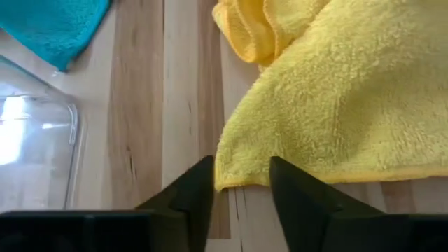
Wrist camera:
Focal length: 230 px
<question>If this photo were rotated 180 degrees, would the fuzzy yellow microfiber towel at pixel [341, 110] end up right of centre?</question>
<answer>no</answer>
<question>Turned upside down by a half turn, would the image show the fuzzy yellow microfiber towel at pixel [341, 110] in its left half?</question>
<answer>yes</answer>
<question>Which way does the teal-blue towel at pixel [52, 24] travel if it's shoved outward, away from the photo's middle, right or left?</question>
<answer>left</answer>
